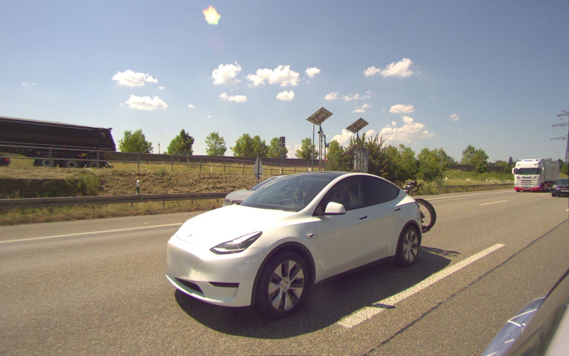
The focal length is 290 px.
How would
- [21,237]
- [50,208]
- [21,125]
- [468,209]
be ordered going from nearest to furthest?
[21,237] < [50,208] < [468,209] < [21,125]

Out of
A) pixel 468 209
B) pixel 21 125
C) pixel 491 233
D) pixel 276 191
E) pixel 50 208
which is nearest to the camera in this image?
pixel 276 191

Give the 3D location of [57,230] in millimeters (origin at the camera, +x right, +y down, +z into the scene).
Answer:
(-6174, 1487, 8116)

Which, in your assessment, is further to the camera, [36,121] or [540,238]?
[36,121]

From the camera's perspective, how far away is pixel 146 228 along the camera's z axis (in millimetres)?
8512

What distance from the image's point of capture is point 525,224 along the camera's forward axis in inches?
377

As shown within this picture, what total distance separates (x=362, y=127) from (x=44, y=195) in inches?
907

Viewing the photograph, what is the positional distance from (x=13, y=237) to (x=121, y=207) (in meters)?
4.39

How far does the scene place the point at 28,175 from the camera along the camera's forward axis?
482 inches

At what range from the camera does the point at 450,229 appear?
27.6 ft

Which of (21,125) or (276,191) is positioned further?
(21,125)

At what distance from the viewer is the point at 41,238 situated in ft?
23.2

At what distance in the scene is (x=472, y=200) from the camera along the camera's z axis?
1931cm

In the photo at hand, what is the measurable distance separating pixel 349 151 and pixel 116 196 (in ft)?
61.5

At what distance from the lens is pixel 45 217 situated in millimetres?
9839

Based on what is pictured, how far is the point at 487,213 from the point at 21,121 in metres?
25.7

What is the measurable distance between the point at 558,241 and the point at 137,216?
1264cm

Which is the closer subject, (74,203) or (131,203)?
(74,203)

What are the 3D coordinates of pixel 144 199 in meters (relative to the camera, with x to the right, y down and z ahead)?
(-5.67, 1.01, 12.28)

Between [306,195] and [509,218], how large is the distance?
9362 millimetres

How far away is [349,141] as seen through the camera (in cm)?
3215

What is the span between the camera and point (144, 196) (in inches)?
484

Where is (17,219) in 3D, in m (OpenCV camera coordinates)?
(-8.41, 1.40, 9.41)
